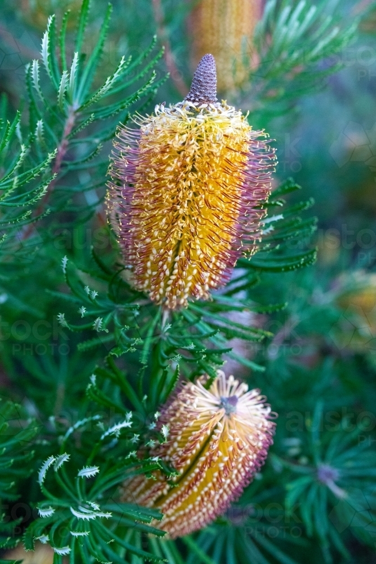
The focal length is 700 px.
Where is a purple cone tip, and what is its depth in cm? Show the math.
Pixel: (204, 82)
Opposite edges: (199, 103), (209, 54)
Size in the image = sqrt((209 - 199)^2 + (103 - 54)^2) = 50 px
Real size ≈ 2.2 cm
Distance = focal length * real size / size in the image = 700 * 2.2 / 50 = 30.8 cm
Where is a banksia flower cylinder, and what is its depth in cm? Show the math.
Pixel: (189, 192)
Opposite edges: (166, 307), (213, 59)
Size in the image = sqrt((213 - 166)^2 + (307 - 59)^2) = 252 px
Real size ≈ 11.3 cm
Distance = focal length * real size / size in the image = 700 * 11.3 / 252 = 31.4 cm
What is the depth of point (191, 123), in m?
0.298
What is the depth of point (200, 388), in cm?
33.4
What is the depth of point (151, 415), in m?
0.343
